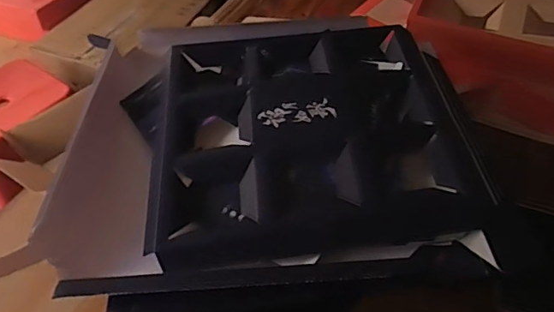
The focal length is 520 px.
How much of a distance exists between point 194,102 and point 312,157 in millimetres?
183

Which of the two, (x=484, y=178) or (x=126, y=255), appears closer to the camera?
(x=484, y=178)

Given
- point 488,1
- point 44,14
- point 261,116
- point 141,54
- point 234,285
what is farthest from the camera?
point 44,14

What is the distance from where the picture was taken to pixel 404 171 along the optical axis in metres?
0.54

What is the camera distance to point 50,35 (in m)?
1.77

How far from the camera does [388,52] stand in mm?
686

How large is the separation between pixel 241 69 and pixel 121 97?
6.63 inches

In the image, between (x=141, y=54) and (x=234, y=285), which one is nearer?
(x=234, y=285)

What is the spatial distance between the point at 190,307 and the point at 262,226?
9.9cm

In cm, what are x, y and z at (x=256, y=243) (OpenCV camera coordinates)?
(-1.9, 8.3, 50.3)

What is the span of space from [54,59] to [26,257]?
128.1 cm

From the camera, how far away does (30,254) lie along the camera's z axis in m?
0.52

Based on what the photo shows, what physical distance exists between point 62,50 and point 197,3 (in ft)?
1.55

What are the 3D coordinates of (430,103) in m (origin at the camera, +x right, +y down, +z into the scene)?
(0.181, -0.062, 0.606)

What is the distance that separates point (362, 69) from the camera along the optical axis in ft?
2.15

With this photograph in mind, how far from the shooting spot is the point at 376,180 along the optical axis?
0.53 m

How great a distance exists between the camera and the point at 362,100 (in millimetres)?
607

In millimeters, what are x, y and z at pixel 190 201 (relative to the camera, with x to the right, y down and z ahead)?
(-93, 49, 568)

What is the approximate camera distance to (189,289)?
0.49 metres

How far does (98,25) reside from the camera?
1.77m

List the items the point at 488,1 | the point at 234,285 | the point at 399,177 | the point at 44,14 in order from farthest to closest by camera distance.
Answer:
the point at 44,14, the point at 488,1, the point at 399,177, the point at 234,285

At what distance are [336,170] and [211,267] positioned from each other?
0.519 ft

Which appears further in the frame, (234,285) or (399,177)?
(399,177)
